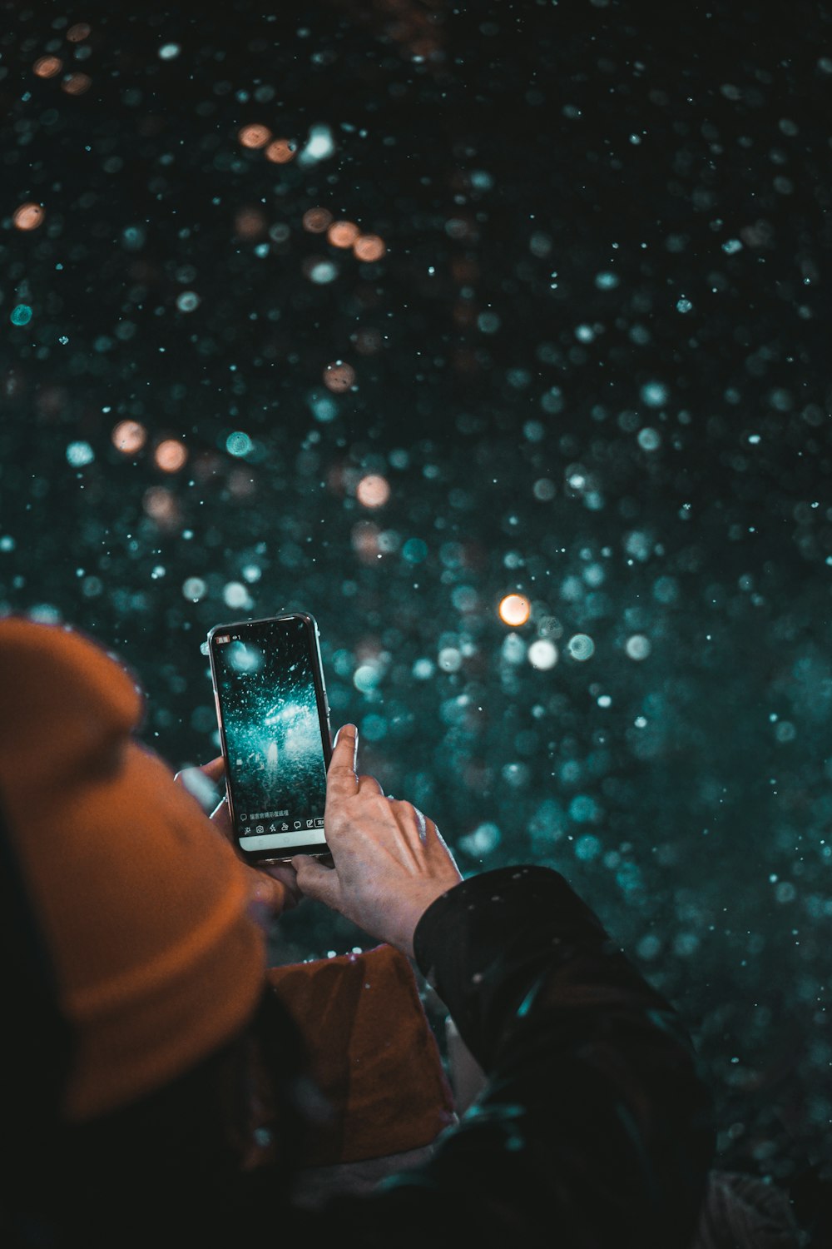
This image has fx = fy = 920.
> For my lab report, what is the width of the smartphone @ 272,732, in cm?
6.8 centimetres
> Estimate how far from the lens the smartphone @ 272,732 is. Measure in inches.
23.0 inches
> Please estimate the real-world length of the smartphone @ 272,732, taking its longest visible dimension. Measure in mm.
153 millimetres
